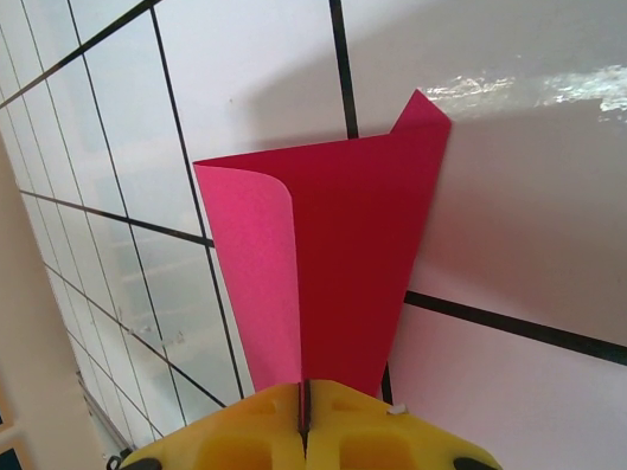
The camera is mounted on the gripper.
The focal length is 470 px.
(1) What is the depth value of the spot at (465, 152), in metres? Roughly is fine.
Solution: 0.10 metres
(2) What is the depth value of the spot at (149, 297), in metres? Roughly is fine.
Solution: 0.30 metres
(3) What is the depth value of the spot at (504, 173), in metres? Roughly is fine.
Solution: 0.09 metres
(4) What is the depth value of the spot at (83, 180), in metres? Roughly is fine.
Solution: 0.34 metres
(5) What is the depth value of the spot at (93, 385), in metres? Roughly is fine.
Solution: 0.62 metres
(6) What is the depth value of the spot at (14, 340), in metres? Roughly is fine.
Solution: 0.64 metres
